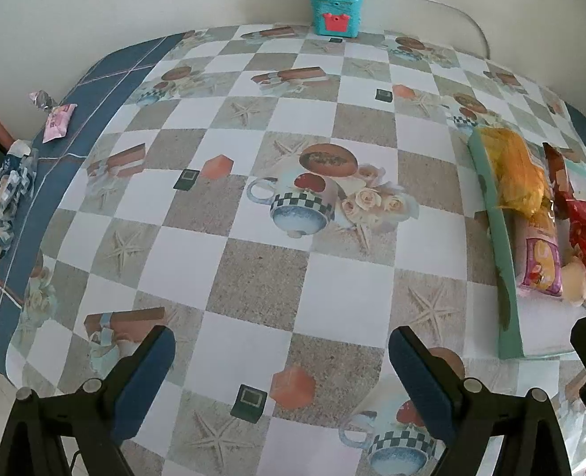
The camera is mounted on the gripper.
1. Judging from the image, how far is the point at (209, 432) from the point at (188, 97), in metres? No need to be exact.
0.36 m
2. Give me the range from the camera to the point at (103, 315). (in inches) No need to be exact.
7 in
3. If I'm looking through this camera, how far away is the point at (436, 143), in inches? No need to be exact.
10 in
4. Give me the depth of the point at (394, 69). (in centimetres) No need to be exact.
31 cm
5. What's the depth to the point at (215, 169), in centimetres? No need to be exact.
24 cm
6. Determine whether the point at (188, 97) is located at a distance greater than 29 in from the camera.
No
